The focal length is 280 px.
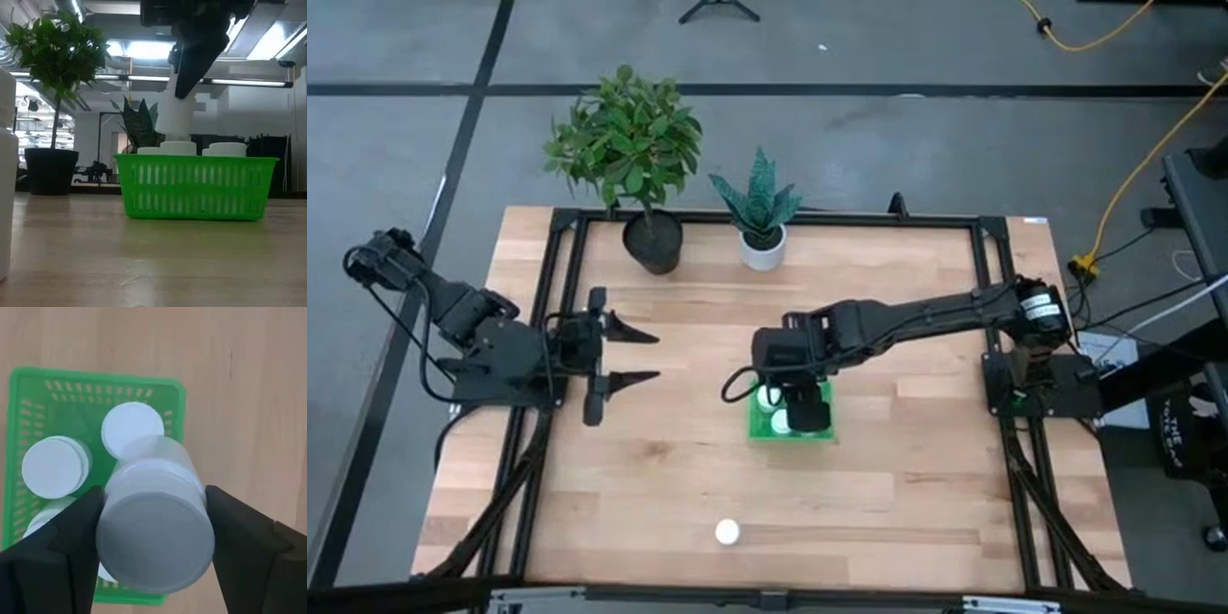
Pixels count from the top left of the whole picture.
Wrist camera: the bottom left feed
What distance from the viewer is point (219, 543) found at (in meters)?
0.088

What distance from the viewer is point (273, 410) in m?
0.253

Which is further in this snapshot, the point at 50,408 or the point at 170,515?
the point at 50,408

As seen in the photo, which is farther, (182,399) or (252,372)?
(252,372)

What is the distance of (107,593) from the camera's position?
187 millimetres

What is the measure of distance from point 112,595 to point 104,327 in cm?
20.6

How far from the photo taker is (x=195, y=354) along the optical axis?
239 mm

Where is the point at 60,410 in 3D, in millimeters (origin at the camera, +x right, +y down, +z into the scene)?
(-77, -41, 221)

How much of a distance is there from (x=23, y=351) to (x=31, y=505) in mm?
127

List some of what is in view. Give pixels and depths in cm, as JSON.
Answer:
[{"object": "white pill bottle", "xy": [149, 491], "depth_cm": 7.6}]

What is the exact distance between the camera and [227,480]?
0.252m

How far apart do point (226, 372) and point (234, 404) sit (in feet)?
0.093

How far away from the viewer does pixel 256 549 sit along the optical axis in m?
0.069

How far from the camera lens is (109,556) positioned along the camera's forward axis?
0.081 meters

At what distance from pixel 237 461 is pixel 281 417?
0.178 feet

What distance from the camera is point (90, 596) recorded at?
0.088m

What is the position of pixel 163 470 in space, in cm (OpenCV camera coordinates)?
(0.3, 0.4, 9.4)

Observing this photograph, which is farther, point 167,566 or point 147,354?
point 147,354
